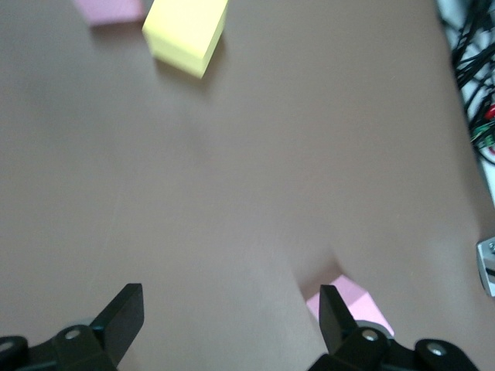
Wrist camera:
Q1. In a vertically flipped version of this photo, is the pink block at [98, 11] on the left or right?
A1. left

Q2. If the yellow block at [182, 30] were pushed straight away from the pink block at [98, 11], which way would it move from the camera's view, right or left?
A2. right

